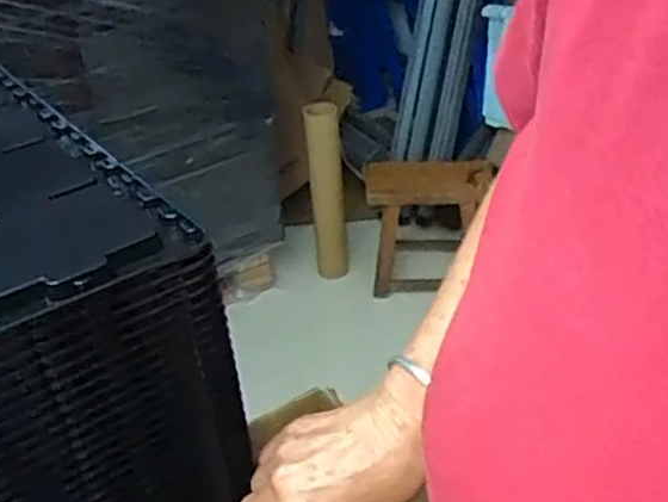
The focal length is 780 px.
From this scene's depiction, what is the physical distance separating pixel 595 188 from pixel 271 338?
179.0cm

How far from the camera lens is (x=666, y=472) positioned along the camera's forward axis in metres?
0.15

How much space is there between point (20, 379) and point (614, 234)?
296 millimetres

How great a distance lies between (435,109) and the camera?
1.93 meters

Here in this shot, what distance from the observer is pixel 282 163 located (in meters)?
1.99

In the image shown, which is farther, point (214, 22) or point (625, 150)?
point (214, 22)

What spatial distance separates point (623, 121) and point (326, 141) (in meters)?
1.65

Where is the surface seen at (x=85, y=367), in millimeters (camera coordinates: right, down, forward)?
(-122, 58, 390)

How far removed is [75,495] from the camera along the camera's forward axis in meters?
0.42

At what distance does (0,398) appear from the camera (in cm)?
36.8

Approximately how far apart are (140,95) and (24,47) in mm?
239

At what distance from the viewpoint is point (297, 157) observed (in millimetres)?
2025

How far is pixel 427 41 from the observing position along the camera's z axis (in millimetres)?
1864

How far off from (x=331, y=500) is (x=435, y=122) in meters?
1.64

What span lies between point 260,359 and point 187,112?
644mm

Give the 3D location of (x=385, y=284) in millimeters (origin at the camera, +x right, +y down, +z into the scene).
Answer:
(128, 81, 1873)

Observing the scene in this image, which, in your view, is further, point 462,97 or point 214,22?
point 462,97

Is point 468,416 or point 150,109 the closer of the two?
point 468,416

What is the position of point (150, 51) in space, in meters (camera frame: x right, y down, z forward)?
(-0.350, -0.384, 1.516)

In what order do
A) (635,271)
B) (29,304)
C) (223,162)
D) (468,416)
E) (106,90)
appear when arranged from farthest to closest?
1. (223,162)
2. (106,90)
3. (29,304)
4. (468,416)
5. (635,271)

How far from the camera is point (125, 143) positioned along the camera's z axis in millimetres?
1578

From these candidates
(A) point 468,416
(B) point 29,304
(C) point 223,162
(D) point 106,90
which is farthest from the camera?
(C) point 223,162

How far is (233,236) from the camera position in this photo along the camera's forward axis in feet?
5.95
